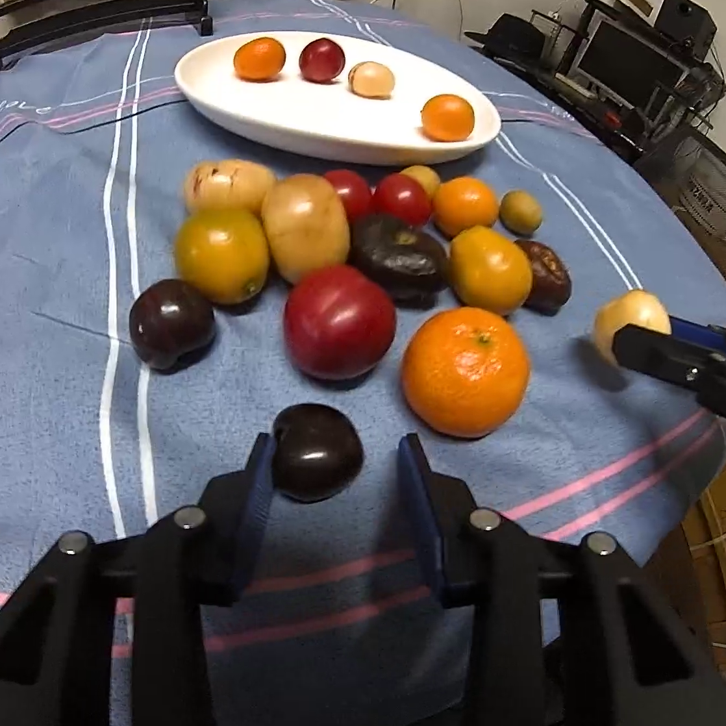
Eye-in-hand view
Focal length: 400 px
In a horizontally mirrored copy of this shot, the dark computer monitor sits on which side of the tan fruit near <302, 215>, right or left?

Left

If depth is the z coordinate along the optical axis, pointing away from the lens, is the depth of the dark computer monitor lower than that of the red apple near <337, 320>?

No

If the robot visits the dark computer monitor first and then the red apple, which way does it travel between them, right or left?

Left

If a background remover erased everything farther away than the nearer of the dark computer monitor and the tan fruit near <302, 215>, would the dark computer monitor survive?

No

